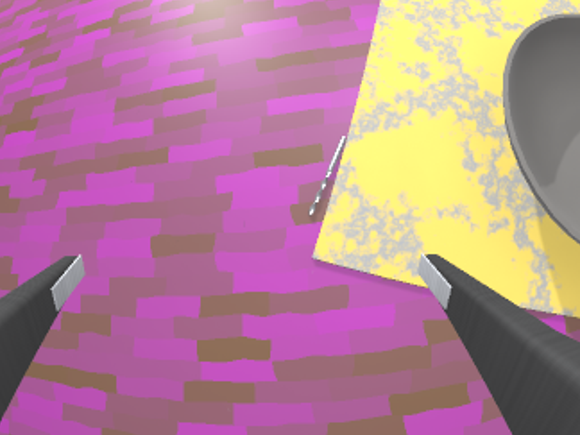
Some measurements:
The depth at the spot at pixel [124, 154] is 240 millimeters.
From the camera, the spot at pixel [151, 298] is more distant than the spot at pixel [532, 264] by 27 millimeters.
The picture puts the spot at pixel [324, 398] at a depth of 184 millimeters.
Seen from the camera, the spot at pixel [76, 196] lies at a depth of 236 millimeters.
